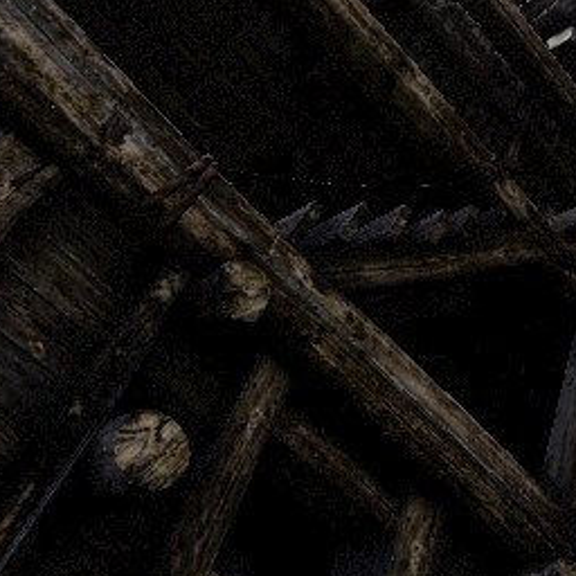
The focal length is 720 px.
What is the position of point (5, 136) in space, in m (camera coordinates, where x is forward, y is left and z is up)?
(3.47, 1.22, 0.70)

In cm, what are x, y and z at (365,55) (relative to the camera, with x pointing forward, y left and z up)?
(521, -60, 174)

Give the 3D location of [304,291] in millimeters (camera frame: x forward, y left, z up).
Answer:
(3953, -122, -6)

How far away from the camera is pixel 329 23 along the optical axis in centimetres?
513

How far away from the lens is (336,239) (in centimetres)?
430

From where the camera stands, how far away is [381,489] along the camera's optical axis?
13.5 feet

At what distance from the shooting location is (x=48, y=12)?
355 cm

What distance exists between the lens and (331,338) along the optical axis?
3.99m

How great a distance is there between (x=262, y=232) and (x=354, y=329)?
75 centimetres

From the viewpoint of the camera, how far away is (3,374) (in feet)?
10.6

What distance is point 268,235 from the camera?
396 cm

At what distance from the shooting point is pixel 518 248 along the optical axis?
18.3 ft

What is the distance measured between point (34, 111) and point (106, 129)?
314 millimetres

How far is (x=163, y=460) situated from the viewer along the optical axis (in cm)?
301
